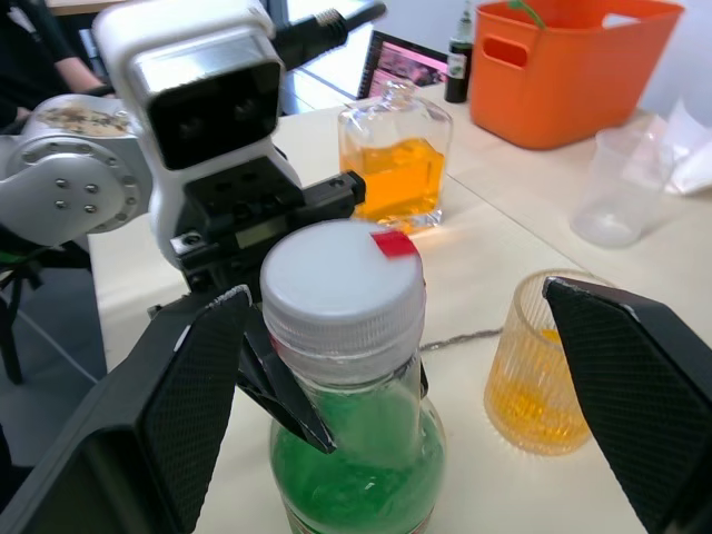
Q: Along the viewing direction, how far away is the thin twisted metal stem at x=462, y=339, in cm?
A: 33.5 centimeters
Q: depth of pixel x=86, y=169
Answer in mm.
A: 200 millimeters
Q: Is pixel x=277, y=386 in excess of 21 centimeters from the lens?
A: no
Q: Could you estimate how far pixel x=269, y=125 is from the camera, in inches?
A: 5.9 inches
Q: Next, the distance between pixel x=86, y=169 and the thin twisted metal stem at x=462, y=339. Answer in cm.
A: 26.6 centimeters
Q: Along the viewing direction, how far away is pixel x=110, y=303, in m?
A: 0.364 meters
